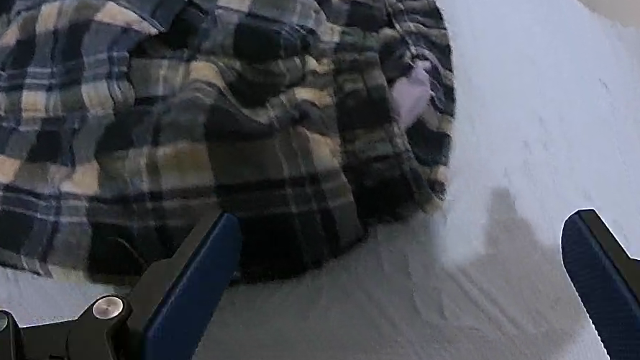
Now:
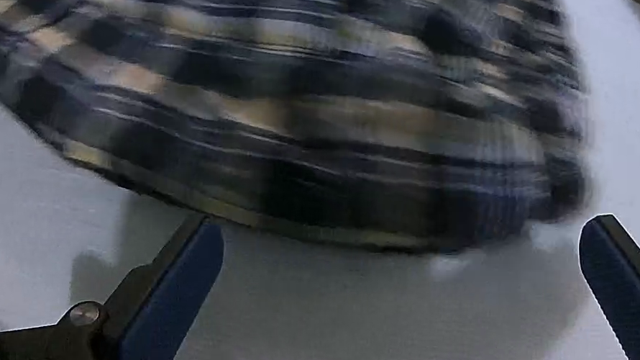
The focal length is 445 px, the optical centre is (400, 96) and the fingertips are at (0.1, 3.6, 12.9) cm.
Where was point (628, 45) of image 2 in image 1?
out of view
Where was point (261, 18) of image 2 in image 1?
[81, 84]
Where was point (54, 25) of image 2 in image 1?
out of view
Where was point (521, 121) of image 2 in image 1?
[326, 125]
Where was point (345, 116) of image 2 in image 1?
[139, 168]
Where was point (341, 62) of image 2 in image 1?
[142, 109]
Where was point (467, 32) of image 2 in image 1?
[286, 32]
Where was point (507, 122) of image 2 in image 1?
[305, 131]
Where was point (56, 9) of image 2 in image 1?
out of view
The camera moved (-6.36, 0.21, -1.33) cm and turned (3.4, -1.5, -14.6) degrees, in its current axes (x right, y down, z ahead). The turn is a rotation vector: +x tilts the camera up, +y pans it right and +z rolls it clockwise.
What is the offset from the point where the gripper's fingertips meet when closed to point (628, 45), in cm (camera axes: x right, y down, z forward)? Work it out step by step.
Match in image 1: out of view, so can't triangulate
Depth by eye ≈ 27.9 cm
Right of the camera ≈ 15.8 cm
Down from the camera ≈ -3.6 cm
Offset = (right, down, depth) - fingertips = (15.8, -3.6, 27.9) - (0.1, 3.6, 12.9) = (15.7, -7.2, 15.0) cm
Is that point where the fingertips would close? no
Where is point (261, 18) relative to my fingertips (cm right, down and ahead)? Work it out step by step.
Match in image 1: (81, 84)
Lens distortion: too large to triangulate
Depth by eye ≈ 15.8 cm
Right of the camera ≈ -5.2 cm
Down from the camera ≈ -2.9 cm
Offset = (right, down, depth) - fingertips = (-5.2, -2.9, 15.8) - (0.1, 3.6, 12.9) = (-5.3, -6.5, 2.9) cm
Is that point where the fingertips would close? no
